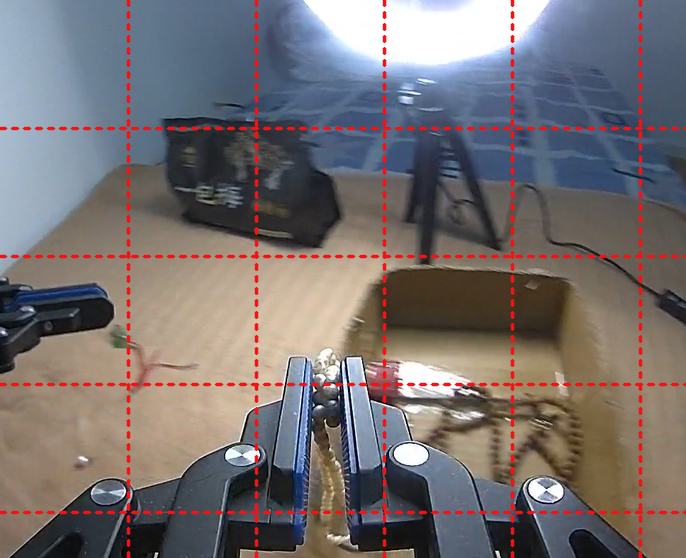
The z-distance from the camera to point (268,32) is 1115mm.
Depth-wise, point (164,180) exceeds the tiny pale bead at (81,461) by 394mm.
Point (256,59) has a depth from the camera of 1097mm.
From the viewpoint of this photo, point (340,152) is 735mm away.
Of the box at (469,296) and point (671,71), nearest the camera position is the box at (469,296).
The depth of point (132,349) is 398mm.
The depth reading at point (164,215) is 606mm.
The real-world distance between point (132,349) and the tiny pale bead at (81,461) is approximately 132mm.
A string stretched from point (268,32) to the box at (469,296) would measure 1101mm.
